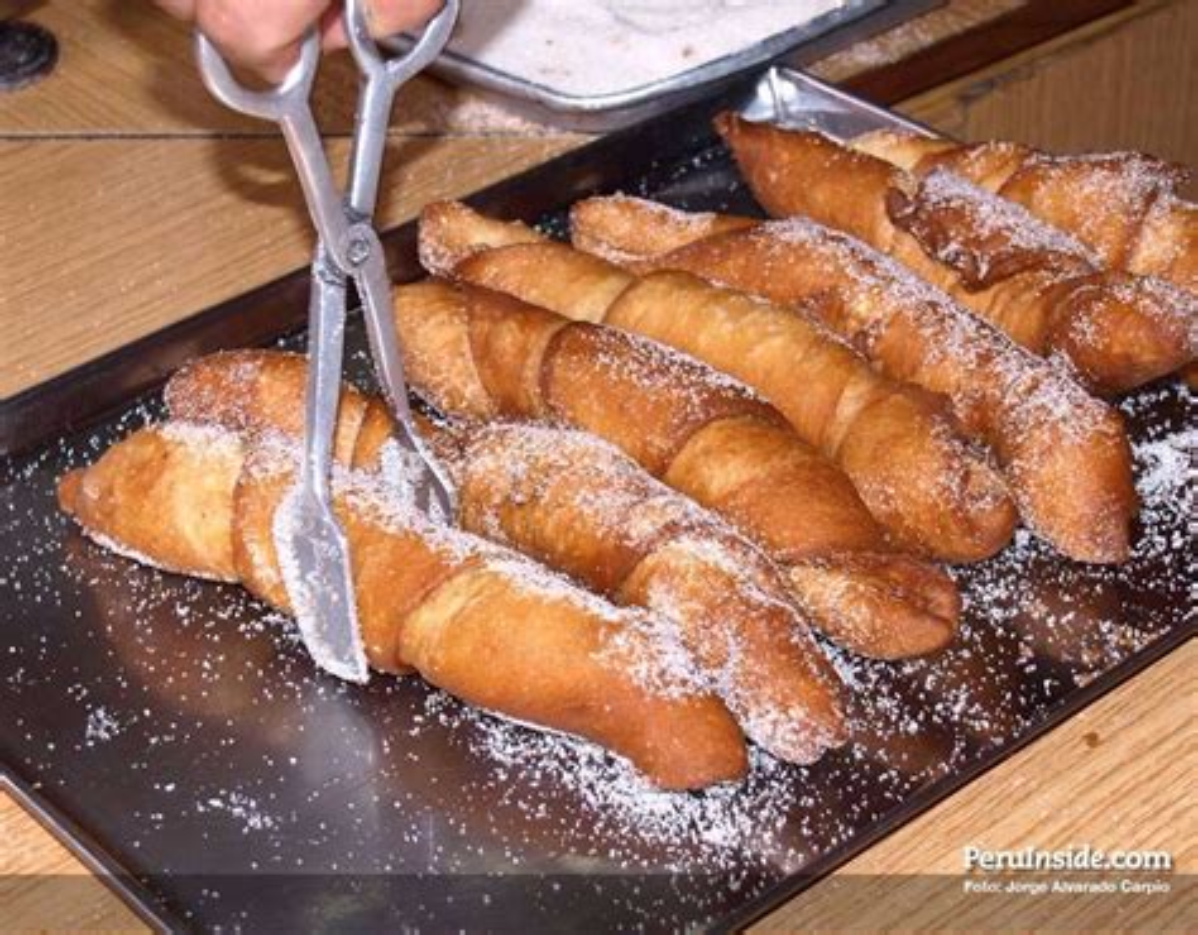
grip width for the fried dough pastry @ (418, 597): 38 millimetres
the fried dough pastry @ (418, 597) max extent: 180 millimetres
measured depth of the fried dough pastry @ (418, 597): 878 millimetres
